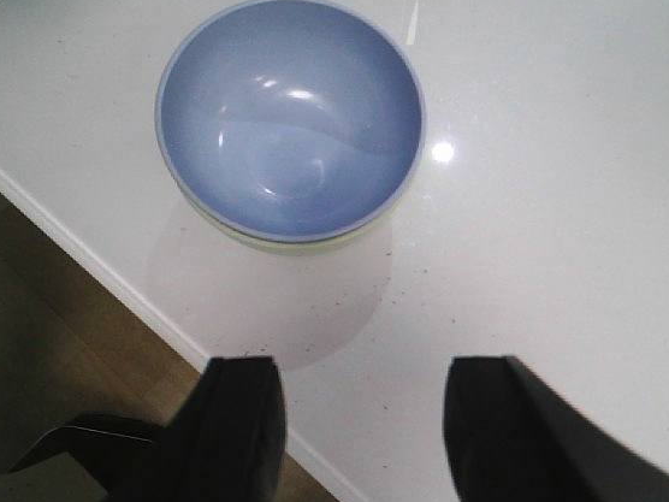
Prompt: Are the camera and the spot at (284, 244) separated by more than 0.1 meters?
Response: Yes.

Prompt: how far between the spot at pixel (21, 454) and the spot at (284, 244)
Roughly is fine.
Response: 1.11 meters.

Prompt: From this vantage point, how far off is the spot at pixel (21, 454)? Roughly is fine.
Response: 1.16 meters.

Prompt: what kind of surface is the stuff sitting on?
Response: a white tabletop

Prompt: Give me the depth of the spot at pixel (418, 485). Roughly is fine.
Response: 0.30 meters.

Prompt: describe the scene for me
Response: A glossy blue bowl sits near the edge of a white table, with a pale yellow-green rim showing just beneath it. Two dark gripper fingers reach in from the bottom of the view. Past the table edge on the left there's a brown floor and part of a dark object.

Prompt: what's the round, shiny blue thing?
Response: a bowl

